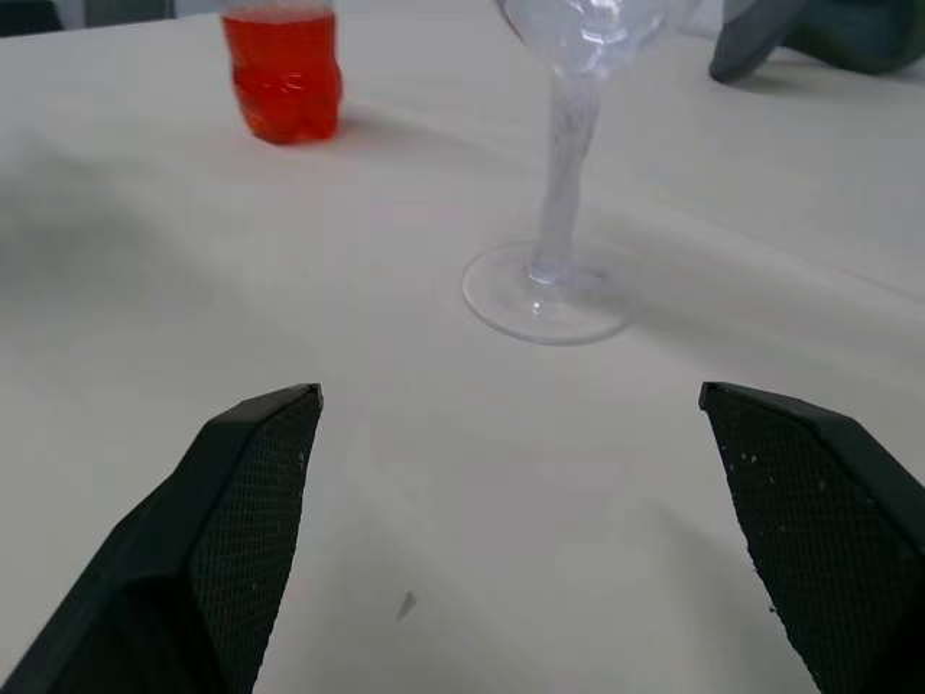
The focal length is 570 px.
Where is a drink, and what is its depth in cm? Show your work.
Position in the image: (284, 54)
Edge pixels: (233, 78), (336, 68)
Apparent size = sqrt((336 - 233)^2 + (78 - 68)^2) = 103 px
Actual size ≈ 6.1 cm
Depth = focal length * actual size / apparent size = 570 * 6.1 / 103 = 33.8 cm
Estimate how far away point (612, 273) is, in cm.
25.8
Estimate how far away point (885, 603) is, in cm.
6.0
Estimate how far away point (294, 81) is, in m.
0.333
